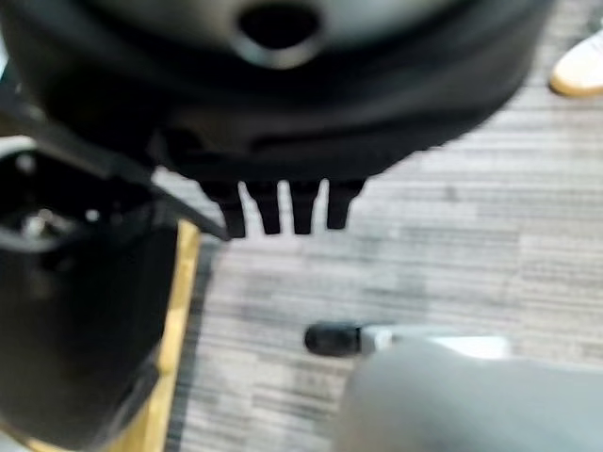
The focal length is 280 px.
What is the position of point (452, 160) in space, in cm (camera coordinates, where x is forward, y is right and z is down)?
(54.6, 29.4, -14.2)

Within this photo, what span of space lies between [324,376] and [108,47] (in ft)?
1.860

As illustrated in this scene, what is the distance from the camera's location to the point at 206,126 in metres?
0.052

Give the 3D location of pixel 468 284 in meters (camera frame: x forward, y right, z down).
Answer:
(0.493, 0.294, 0.090)

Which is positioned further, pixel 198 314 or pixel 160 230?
pixel 198 314

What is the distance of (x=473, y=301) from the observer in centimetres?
48.5

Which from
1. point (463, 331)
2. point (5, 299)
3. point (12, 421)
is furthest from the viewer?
point (463, 331)

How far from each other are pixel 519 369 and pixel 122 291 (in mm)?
179

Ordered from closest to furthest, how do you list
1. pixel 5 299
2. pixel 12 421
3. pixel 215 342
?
pixel 5 299 → pixel 12 421 → pixel 215 342

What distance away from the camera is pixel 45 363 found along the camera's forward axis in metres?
0.071

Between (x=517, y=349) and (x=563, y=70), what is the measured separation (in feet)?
1.709

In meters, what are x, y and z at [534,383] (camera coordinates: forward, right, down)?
(0.130, 0.110, 0.071)

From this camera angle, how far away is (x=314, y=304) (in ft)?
1.822

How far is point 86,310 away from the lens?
0.072m

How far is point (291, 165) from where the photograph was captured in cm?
6.3

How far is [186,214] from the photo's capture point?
1.596ft

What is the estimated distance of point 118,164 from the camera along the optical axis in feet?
0.235

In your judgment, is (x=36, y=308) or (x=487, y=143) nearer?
(x=36, y=308)

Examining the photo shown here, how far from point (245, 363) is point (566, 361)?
1.793ft

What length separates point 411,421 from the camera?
0.119 metres

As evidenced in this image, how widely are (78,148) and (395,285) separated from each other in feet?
1.722

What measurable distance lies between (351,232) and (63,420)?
0.519 metres

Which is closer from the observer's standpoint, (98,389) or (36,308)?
(36,308)
